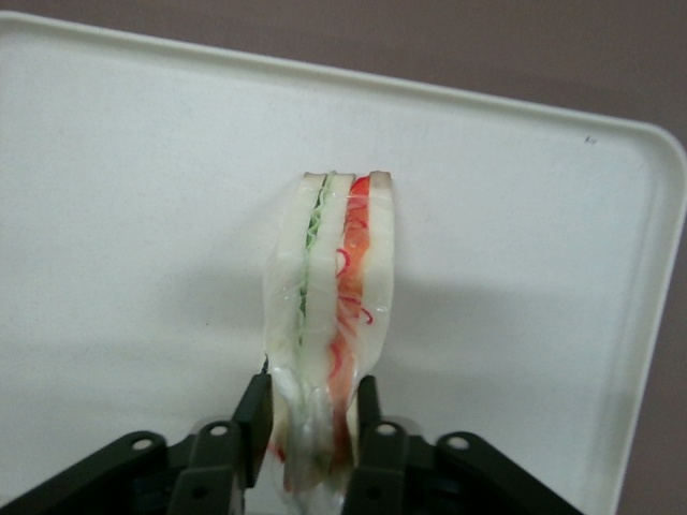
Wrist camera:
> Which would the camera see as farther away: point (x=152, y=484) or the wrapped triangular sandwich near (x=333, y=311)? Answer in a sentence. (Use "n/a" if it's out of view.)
The more distant is the wrapped triangular sandwich near (x=333, y=311).
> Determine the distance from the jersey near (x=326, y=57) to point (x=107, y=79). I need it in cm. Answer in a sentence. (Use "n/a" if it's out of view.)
n/a
